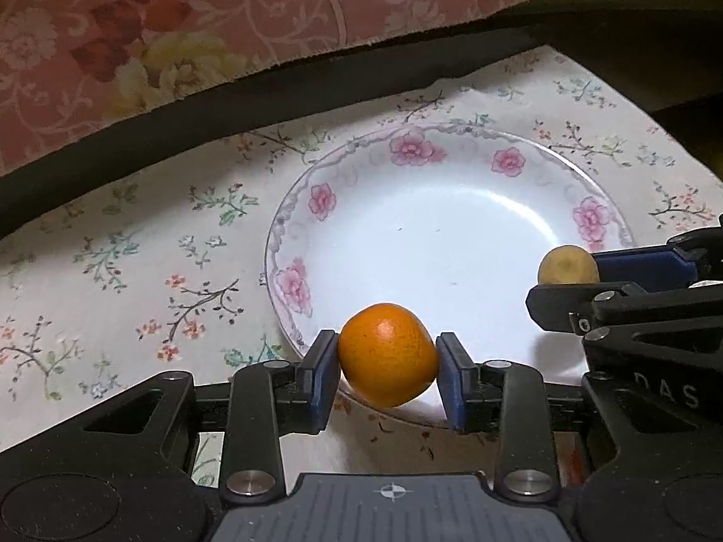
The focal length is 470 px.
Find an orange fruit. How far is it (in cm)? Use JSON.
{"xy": [388, 354], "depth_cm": 13.7}
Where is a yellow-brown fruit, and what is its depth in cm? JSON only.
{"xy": [567, 265], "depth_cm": 17.3}
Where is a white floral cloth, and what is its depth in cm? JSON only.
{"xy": [79, 287], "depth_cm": 23.2}
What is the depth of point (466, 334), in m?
0.216
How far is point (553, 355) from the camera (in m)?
0.204
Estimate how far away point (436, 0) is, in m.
0.308
